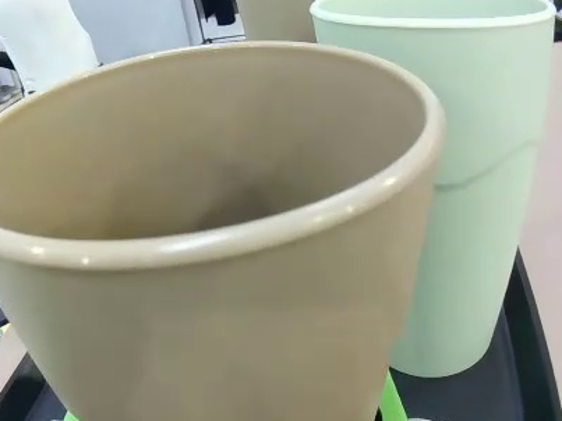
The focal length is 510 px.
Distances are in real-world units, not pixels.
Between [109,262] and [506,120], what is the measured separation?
129 millimetres

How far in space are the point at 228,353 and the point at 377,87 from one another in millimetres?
59

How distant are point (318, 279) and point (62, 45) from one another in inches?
24.03

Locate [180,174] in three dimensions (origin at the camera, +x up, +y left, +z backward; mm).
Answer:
(9, 24, -121)

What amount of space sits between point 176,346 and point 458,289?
0.15 m

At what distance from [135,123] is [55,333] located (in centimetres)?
6.2

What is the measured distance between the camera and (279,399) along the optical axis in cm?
7.1

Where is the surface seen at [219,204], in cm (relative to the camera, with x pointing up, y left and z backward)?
(0.2, 1.5, -12.6)

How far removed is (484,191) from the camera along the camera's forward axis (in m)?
0.16

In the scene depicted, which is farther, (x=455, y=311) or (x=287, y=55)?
(x=455, y=311)

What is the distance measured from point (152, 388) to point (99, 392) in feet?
0.03

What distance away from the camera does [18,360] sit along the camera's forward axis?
0.26 meters

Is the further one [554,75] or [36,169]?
[554,75]

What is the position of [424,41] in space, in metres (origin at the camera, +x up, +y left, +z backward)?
(0.046, -0.040, -0.130)

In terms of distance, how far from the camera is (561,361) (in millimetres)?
215

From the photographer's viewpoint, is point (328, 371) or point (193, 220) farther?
point (193, 220)

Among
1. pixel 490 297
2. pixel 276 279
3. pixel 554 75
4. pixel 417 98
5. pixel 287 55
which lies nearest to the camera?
pixel 276 279

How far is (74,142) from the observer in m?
0.10

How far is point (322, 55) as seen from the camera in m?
0.10

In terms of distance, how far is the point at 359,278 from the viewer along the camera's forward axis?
0.212 feet

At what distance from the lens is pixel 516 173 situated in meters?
0.16

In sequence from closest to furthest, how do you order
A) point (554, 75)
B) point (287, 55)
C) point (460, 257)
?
point (287, 55), point (460, 257), point (554, 75)

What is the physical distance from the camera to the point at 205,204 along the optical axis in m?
0.12
